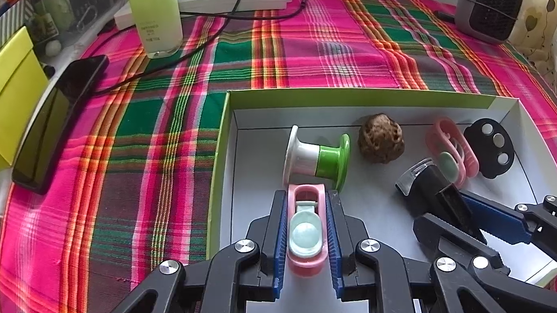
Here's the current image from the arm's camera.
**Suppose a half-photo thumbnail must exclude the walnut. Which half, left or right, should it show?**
left

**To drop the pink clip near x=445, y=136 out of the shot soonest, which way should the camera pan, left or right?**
left

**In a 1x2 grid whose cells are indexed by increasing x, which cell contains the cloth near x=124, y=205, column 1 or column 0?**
column 0

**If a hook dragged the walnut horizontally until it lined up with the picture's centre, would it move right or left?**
left

